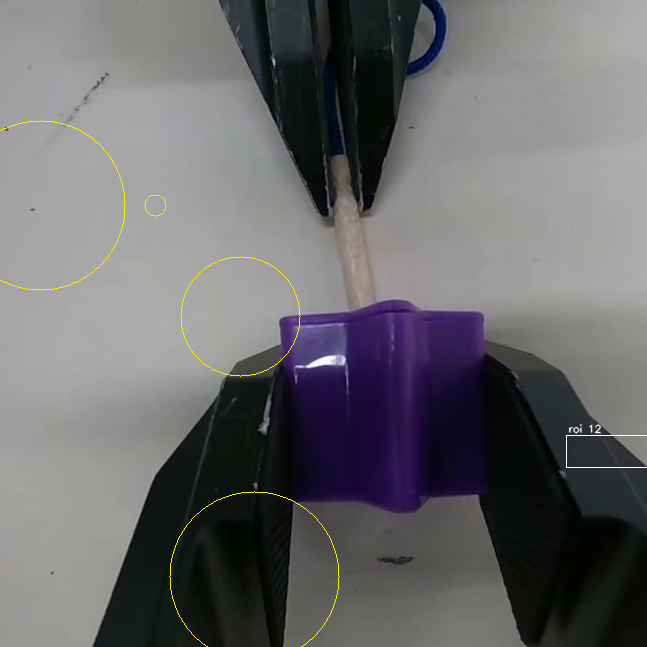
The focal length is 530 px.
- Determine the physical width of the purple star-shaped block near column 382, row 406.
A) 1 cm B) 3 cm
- B) 3 cm
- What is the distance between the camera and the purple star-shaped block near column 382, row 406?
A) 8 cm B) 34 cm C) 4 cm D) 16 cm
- A) 8 cm
